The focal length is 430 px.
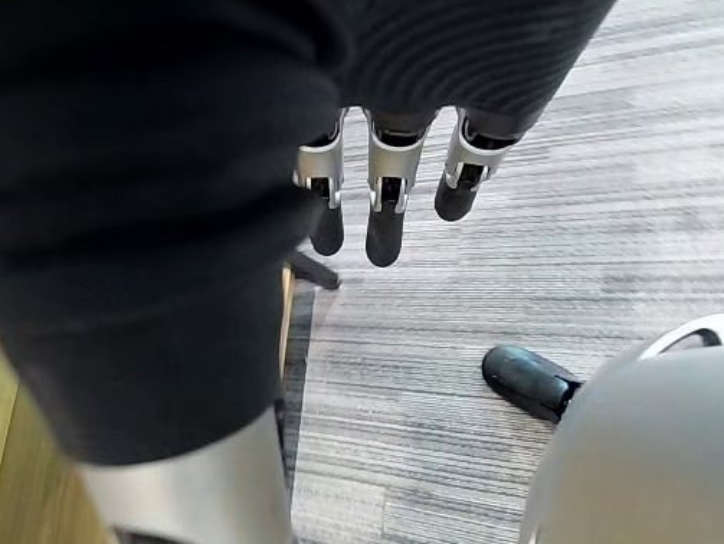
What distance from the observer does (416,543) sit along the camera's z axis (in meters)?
0.544

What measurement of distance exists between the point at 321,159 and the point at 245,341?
8.1 centimetres

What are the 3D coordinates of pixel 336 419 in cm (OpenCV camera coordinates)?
(-3.8, 21.2, 62.5)

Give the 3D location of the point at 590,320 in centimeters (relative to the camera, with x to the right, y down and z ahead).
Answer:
(27.5, 5.8, 52.9)

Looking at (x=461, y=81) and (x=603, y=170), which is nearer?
(x=461, y=81)

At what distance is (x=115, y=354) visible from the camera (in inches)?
1.97

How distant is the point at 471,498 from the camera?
532 millimetres

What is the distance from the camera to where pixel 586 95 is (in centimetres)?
59.5

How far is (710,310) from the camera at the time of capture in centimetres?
48.7

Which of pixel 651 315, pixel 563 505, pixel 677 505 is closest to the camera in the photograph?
pixel 677 505

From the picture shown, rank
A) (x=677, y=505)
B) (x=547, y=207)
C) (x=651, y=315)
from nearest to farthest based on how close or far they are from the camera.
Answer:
(x=677, y=505) < (x=651, y=315) < (x=547, y=207)

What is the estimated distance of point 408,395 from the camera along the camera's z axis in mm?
592

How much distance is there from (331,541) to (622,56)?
0.760m

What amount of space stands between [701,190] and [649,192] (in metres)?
0.052

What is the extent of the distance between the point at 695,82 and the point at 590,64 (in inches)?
4.98

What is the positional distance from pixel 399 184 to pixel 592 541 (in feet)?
0.383

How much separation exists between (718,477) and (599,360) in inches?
18.20

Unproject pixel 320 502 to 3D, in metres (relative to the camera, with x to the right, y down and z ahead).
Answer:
(-0.059, 0.322, 0.605)

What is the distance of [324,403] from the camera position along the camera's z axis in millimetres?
638

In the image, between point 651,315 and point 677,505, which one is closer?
point 677,505

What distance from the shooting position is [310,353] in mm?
667

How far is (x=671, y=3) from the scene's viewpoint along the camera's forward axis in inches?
22.78

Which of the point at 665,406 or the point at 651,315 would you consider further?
the point at 651,315
